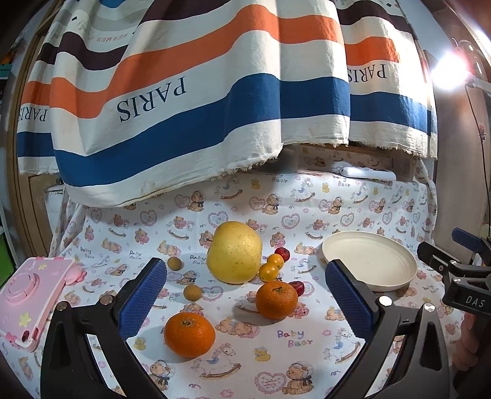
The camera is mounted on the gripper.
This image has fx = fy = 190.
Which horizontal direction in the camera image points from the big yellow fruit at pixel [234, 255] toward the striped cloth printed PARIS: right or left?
left
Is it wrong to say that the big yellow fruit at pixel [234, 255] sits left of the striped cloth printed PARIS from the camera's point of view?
yes
